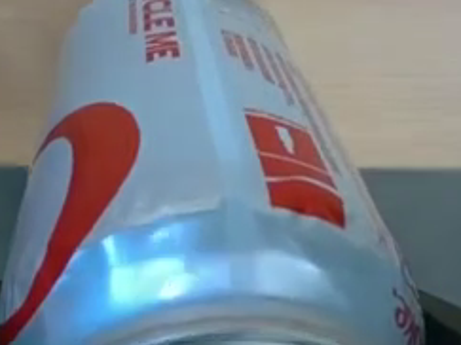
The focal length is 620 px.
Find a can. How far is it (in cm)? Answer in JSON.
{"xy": [211, 336], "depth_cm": 7.6}
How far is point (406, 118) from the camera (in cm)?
20.6
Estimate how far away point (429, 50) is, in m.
0.189
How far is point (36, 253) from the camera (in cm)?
9.0
